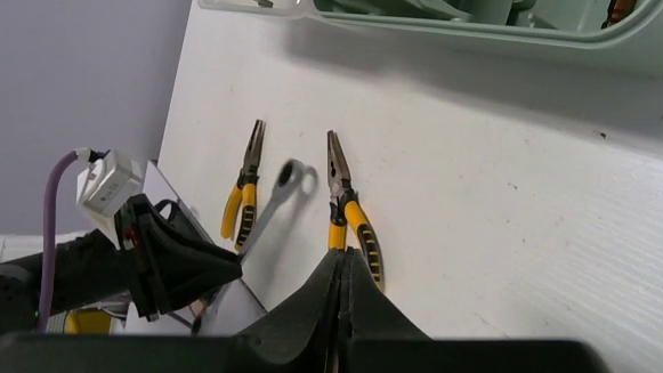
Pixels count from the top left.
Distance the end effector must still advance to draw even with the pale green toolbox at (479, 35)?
9.9 cm
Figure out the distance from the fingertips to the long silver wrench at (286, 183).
36.7 cm
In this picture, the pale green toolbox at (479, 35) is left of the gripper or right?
Right
